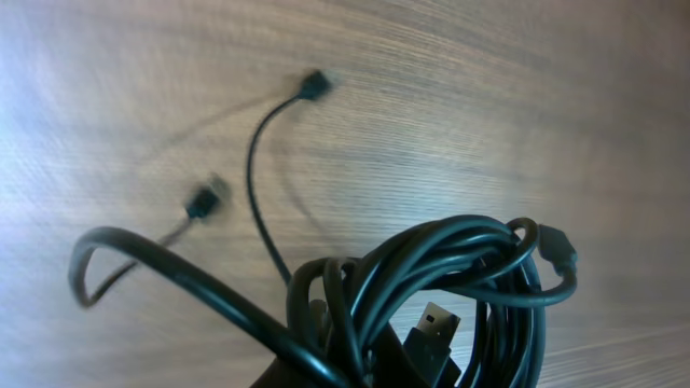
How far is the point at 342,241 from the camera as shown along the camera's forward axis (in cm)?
24.2

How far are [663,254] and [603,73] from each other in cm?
24.4

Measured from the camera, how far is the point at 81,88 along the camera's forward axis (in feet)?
0.58

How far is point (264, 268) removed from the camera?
0.22 meters

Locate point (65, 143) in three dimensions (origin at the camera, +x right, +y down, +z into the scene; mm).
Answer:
(-142, -26, 175)

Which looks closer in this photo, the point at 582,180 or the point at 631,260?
the point at 582,180

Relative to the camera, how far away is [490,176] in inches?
11.61

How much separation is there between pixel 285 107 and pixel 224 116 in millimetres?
37

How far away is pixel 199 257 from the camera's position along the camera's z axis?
0.673ft

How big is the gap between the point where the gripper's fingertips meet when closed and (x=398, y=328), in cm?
18.9

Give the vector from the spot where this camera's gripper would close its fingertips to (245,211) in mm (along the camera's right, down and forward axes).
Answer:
(-60, -23, 119)

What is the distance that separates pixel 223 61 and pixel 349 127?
88 mm

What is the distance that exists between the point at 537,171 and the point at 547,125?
4.4 cm

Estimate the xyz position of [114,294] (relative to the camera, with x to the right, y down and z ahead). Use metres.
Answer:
(-0.125, 0.054, 0.188)

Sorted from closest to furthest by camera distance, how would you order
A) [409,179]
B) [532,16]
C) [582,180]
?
[409,179]
[532,16]
[582,180]

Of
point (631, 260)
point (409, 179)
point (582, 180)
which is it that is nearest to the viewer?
point (409, 179)

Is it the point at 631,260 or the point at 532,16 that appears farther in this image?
the point at 631,260

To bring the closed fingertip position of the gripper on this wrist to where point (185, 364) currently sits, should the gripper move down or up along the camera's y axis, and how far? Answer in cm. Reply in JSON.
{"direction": "down", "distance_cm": 6.7}

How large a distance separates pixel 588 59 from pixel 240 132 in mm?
341

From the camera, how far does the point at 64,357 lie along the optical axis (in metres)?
0.18

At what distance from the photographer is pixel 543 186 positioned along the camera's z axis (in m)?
0.32

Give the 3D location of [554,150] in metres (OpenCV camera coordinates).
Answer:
(0.197, -0.042, 0.327)

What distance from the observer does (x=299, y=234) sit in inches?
9.01

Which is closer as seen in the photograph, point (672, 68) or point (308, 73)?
point (308, 73)

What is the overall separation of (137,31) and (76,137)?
6.4cm

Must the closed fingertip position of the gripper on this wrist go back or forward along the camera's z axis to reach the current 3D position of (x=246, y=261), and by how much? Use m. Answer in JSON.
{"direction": "forward", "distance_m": 0.121}

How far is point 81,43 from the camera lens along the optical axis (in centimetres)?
17.5
